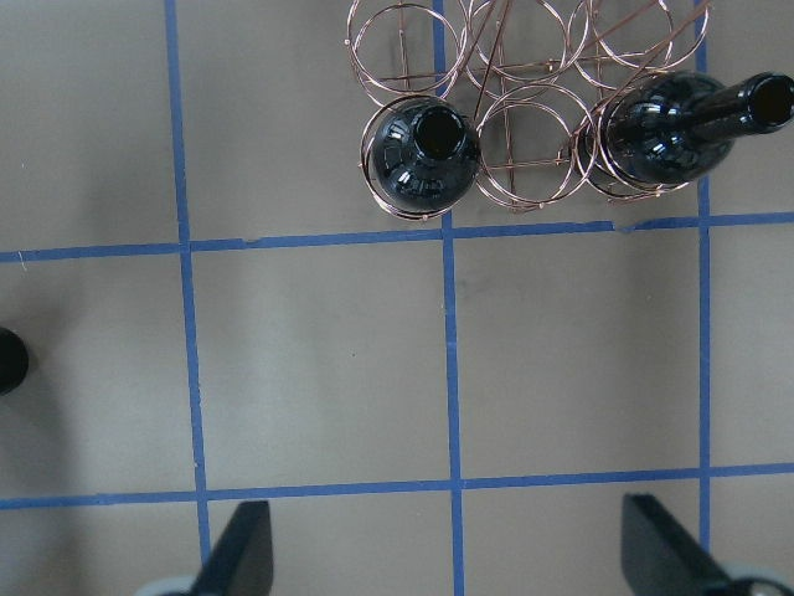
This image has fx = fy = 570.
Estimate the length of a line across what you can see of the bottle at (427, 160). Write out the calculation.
Real span ≈ 6.9 cm
Edge pixels: (386, 118), (462, 195)
Span in pixels = √((462 - 386)² + (195 - 118)²) = 108 px
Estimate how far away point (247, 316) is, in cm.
53.8
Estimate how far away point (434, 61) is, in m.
0.520
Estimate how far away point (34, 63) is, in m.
0.520
